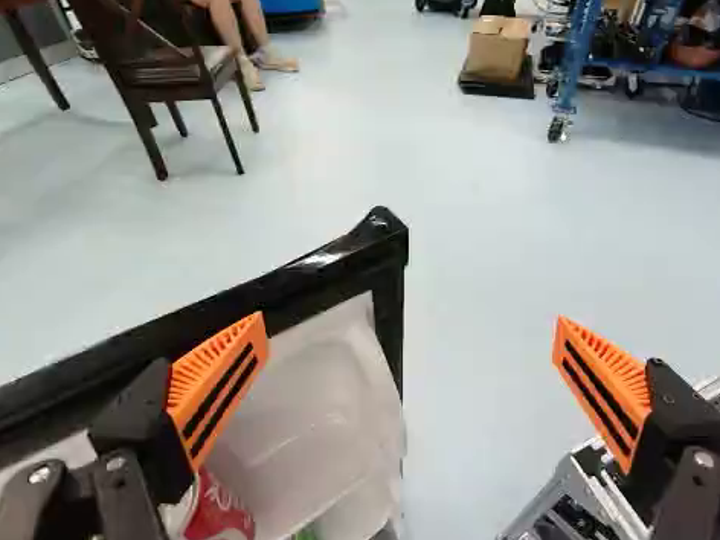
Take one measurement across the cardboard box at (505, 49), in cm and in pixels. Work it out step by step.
True size ≈ 36.0 cm
Edges: (471, 42), (524, 53)
Size in the image = sqrt((524 - 471)^2 + (53 - 42)^2) = 54 px
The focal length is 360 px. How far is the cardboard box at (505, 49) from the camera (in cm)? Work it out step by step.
Depth = focal length * true size / size in the image = 360 * 36.0 / 54 = 240.0 cm
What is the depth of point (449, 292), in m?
1.204
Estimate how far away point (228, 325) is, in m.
0.188
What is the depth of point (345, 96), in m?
2.379
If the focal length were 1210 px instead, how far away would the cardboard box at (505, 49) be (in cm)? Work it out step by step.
Depth = focal length * true size / size in the image = 1210 * 36.0 / 54 = 806.7 cm
